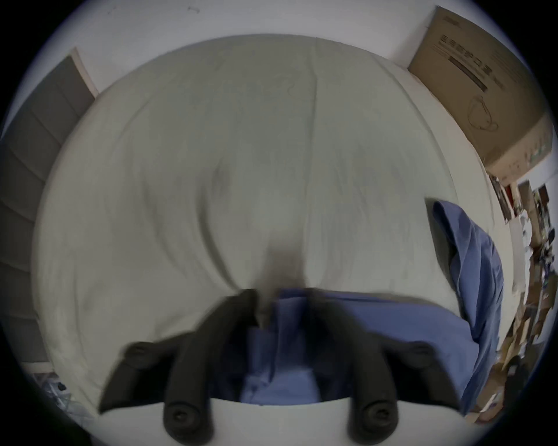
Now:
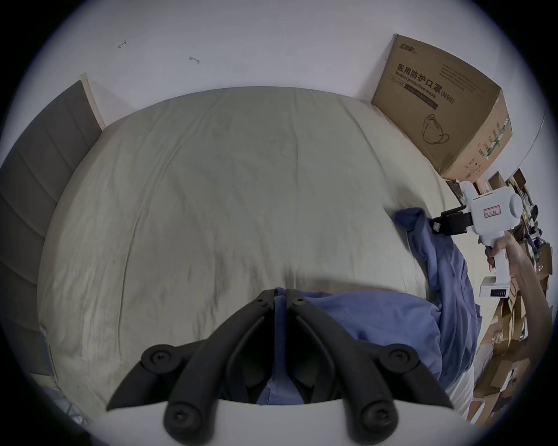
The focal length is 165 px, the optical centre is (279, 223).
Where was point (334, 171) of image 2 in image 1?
[374, 127]
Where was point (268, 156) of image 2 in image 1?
[267, 95]
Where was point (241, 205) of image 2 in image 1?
[203, 171]
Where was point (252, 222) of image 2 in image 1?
[215, 204]
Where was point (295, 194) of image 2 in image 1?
[306, 154]
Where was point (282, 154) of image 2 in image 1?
[290, 93]
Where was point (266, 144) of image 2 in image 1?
[268, 81]
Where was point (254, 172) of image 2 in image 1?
[239, 115]
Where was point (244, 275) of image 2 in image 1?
[192, 307]
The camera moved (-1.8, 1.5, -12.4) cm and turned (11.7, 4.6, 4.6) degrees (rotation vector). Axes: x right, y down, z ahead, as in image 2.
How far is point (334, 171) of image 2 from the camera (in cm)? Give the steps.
In image 1: (374, 127)
Lens distortion: too large to triangulate
Depth ≈ 31.2 cm
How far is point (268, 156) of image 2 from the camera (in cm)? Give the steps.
In image 1: (267, 95)
Lens distortion: too large to triangulate
Depth ≈ 31.1 cm
